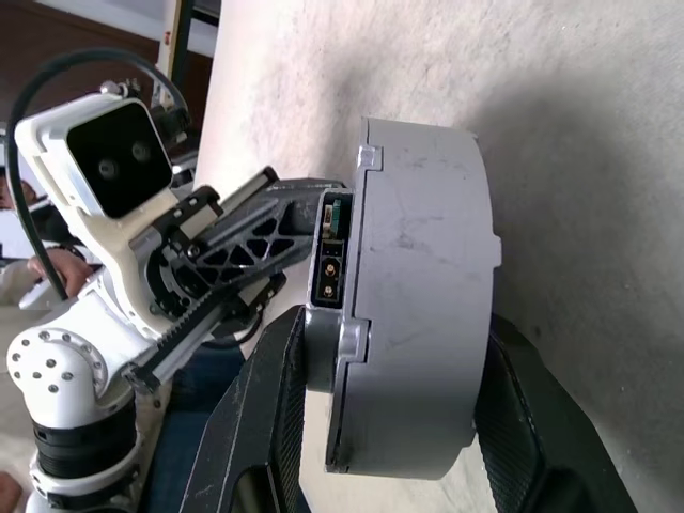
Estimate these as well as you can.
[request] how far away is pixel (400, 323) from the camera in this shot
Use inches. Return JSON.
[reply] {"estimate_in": 2.8}
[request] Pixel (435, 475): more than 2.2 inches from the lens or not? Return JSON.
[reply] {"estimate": true}
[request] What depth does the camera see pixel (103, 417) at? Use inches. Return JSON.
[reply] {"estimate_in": 10.0}
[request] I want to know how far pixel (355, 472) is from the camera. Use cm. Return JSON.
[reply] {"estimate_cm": 8.8}
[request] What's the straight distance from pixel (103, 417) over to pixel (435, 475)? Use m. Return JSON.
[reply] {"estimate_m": 0.234}
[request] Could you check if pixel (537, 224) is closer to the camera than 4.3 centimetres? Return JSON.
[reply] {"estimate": false}
